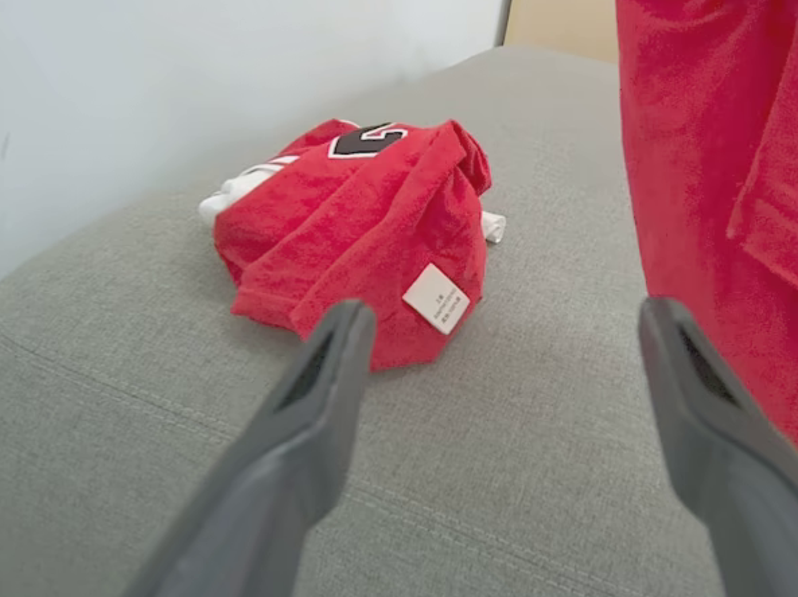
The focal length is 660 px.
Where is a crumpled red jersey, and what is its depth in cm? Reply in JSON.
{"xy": [361, 217], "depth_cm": 35.8}
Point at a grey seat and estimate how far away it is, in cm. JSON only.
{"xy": [462, 521], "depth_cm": 30.9}
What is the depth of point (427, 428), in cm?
33.5
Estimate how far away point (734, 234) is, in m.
0.213
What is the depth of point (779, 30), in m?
0.206
